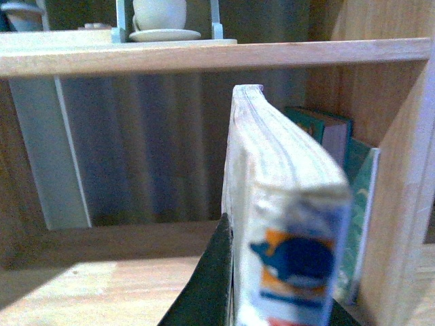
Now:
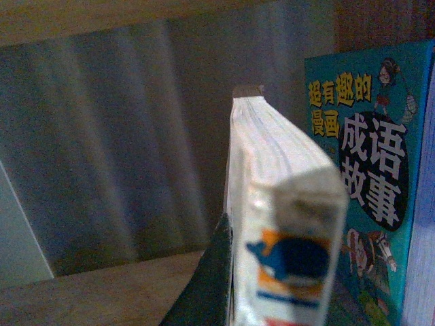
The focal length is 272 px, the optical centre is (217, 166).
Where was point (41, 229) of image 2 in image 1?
[87, 195]
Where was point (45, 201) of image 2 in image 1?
[94, 175]
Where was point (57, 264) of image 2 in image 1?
[94, 222]
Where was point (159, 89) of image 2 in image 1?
[187, 109]
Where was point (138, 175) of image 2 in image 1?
[163, 166]
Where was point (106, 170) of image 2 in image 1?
[141, 160]
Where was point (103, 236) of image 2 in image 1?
[130, 207]
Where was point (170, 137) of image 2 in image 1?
[190, 143]
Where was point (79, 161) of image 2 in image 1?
[123, 151]
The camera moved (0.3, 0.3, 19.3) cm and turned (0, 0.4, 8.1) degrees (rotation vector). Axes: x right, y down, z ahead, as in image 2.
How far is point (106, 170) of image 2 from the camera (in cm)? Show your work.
Match in image 1: (141, 160)
Lens distortion: small
With the camera's turn undone = (141, 160) rotated by (0, -0.4, -8.1) degrees = (139, 171)
Parallax in x = 139 - 106 = 33 px
Pixels from centre = 139 - 217 = -78 px
Depth = (focal length × move right - pixels from centre × move ahead) / parallax = (272 × 0.3 - (-78) × 19.3) / 33 = (81.6 - (-1505.4)) / 33 = 1587 / 33 = 48.1 cm
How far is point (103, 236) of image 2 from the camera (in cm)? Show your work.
Match in image 1: (130, 207)
Lens distortion: small
With the camera's turn undone = (130, 207) rotated by (0, -0.4, -8.1) degrees = (135, 219)
Parallax in x = 135 - 103 = 32 px
Pixels from centre = 135 - 217 = -82 px
Depth = (focal length × move right - pixels from centre × move ahead) / parallax = (272 × 0.3 - (-82) × 19.3) / 32 = (81.6 - (-1582.6)) / 32 = 1664.2 / 32 = 52.0 cm
